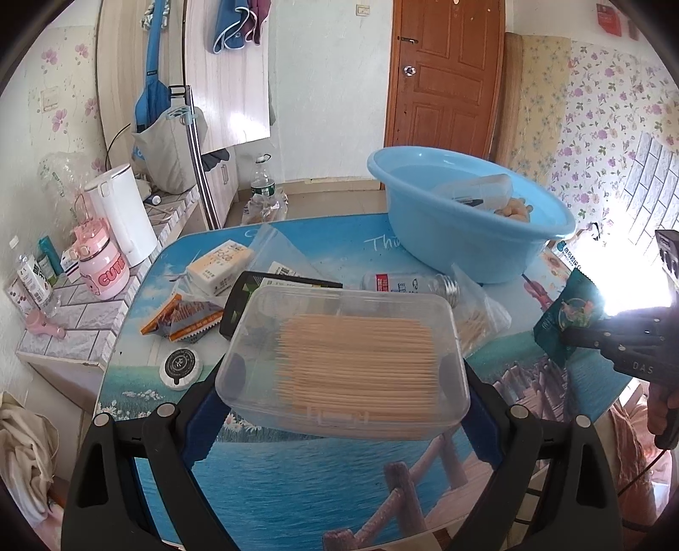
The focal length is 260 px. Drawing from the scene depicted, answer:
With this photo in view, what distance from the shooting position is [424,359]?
0.09 meters

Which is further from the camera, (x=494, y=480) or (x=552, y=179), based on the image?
(x=552, y=179)

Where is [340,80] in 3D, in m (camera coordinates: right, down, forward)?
(-0.004, -1.224, 1.220)

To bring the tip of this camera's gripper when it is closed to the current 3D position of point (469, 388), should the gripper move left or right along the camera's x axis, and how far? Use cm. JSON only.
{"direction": "right", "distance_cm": 4.8}

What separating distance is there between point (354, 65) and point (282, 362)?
1.72m

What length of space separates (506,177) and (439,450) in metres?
0.30

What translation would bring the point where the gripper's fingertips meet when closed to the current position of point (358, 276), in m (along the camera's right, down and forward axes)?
(0.018, -0.042, 0.130)

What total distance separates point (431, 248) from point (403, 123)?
64.17 inches

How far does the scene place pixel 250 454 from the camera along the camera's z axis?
0.427ft

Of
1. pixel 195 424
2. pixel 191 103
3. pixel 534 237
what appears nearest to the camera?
pixel 195 424

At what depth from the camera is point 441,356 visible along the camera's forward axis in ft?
0.29

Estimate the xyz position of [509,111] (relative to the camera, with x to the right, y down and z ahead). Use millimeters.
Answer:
(1226, -1251, 1286)

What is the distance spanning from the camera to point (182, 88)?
0.56m

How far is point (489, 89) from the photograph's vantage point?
4.182 ft

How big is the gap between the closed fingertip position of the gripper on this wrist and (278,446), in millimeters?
77

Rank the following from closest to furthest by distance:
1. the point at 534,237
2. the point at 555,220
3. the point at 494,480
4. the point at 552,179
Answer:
the point at 494,480 < the point at 534,237 < the point at 555,220 < the point at 552,179

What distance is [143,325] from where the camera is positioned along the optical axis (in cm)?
20.3

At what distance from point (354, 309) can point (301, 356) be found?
0.03 metres

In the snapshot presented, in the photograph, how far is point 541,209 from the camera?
10.26 inches

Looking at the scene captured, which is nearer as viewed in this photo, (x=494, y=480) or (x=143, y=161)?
(x=494, y=480)

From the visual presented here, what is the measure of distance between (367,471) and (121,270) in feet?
1.80

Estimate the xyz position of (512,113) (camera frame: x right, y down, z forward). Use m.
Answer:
(1.240, -1.231, 1.279)

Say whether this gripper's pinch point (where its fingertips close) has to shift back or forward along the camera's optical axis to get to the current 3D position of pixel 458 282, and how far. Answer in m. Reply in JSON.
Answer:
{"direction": "forward", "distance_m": 0.079}

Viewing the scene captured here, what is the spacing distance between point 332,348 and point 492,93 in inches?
85.93

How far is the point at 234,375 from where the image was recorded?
85 mm

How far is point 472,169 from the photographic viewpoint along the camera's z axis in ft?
1.12

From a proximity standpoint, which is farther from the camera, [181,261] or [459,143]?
[459,143]
